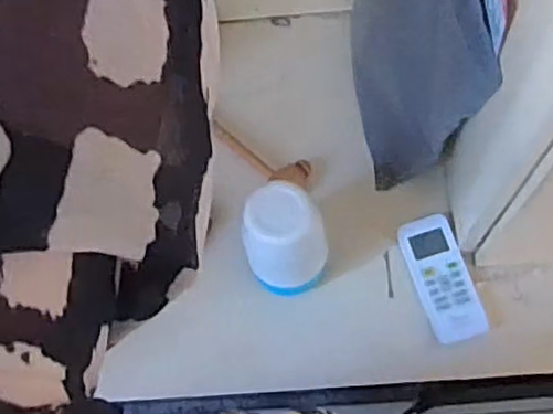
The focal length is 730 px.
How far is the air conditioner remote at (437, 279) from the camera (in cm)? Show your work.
Opposite edges: (417, 220), (465, 341)
Actual span: about 13.5 cm
Apparent span = sqrt((465 - 417)^2 + (341 - 220)^2) = 130 px
Depth = focal length * actual span / apparent span = 730 * 13.5 / 130 = 75.8 cm
